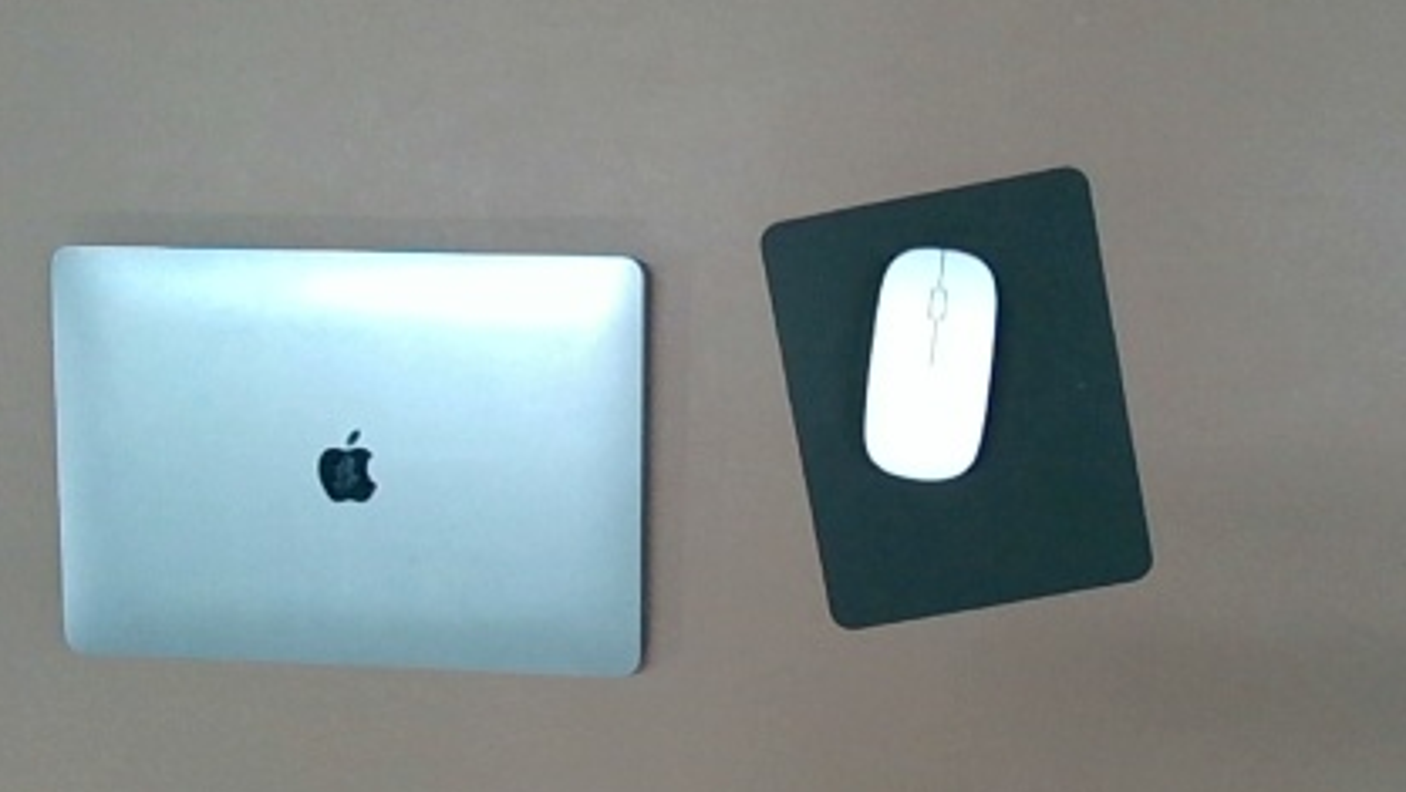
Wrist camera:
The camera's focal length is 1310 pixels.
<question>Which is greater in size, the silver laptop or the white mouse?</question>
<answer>The silver laptop.</answer>
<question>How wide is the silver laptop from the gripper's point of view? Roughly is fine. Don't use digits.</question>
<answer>Twenty-one centimetres.</answer>
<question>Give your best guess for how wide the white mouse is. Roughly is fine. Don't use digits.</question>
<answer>Six centimetres.</answer>
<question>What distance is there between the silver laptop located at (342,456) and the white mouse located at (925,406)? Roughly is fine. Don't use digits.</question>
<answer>Twenty-nine centimetres.</answer>
